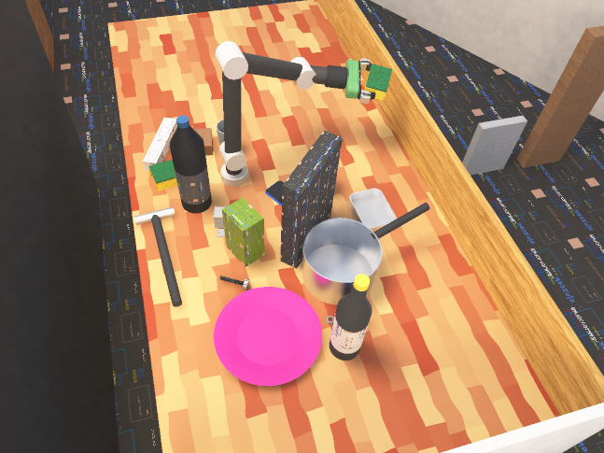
- camera range to the pot located at (344, 254) (centimeters): 142
- farther one between the tray located at (371, 208) and the spot at (296, 233): tray located at (371, 208)
- the box located at (161, 143) distance from viewpoint (centimeters): 160
- the plate located at (267, 336) camera distance (centimeters): 126
- larger camera distance the spot at (346, 298) or the spot at (157, 145): spot at (157, 145)
- the spot at (342, 318) z distance from camera (centimeters): 109
- foreground pick, the spot at (264, 165) vs the spot at (295, 360): spot at (295, 360)
- the spot at (4, 99) z-depth (centimeters): 141
